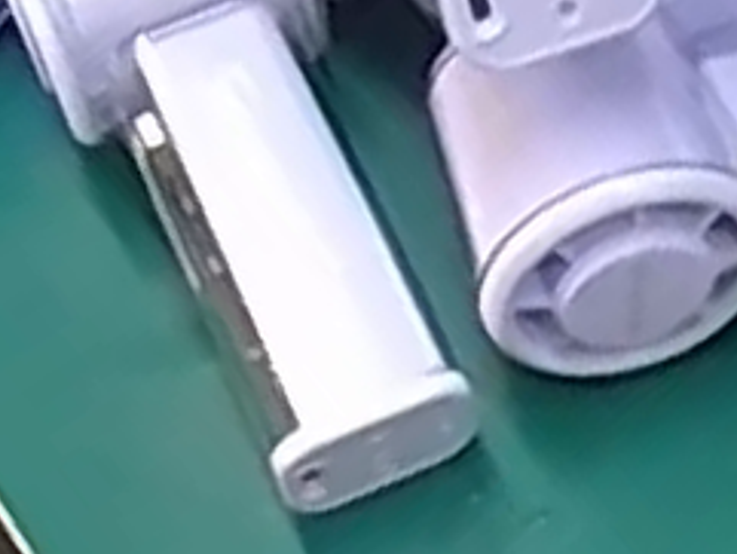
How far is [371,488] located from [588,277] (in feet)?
0.206

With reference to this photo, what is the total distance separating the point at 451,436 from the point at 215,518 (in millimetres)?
51

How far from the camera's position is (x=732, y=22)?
399 millimetres

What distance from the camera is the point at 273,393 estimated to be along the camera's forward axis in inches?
14.60

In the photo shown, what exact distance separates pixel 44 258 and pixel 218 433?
7.2cm

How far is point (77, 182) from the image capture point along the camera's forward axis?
45.4 cm

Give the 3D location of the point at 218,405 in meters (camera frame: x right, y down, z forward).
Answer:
(-0.030, 0.026, 0.411)

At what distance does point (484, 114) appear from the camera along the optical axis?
1.225ft

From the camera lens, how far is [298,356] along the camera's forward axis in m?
0.373

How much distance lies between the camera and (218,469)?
1.326 feet

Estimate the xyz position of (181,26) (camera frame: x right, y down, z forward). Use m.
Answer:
(-0.038, -0.051, 0.412)

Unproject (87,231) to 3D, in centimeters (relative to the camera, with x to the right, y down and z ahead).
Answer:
(-6.2, -1.0, 45.0)

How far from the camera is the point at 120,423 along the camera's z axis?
1.388ft

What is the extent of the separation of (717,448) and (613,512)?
0.025 metres

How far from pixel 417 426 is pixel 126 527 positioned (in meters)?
0.070

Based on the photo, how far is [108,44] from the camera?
413mm

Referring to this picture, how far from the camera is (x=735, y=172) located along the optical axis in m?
0.361
